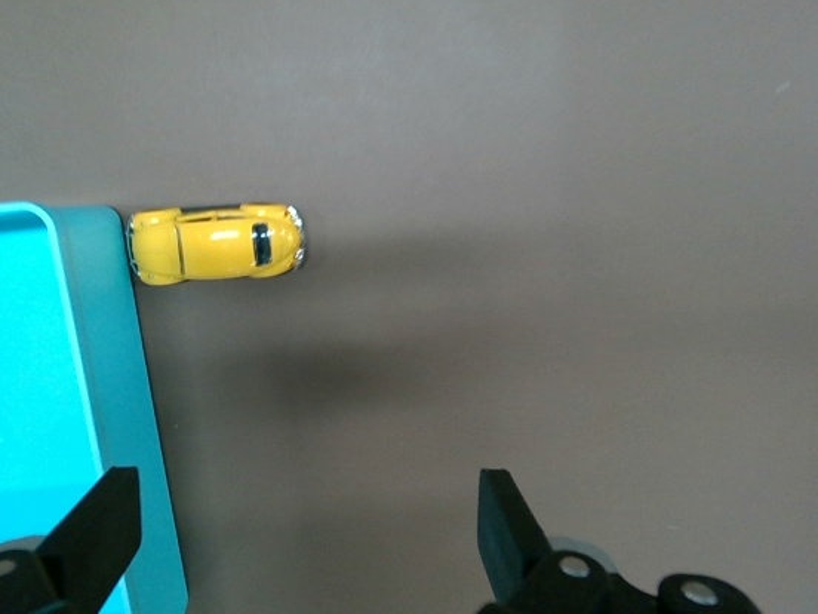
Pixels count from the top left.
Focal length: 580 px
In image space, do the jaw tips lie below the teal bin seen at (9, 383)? yes
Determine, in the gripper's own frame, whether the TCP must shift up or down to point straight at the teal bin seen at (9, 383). down
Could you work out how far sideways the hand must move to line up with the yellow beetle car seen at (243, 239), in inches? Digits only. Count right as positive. -2.1
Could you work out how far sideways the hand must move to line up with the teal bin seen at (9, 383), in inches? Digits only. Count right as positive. -8.9
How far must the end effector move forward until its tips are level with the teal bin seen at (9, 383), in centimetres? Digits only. 22.9
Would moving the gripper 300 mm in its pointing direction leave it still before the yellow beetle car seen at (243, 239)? no
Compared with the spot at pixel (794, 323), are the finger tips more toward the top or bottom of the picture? bottom
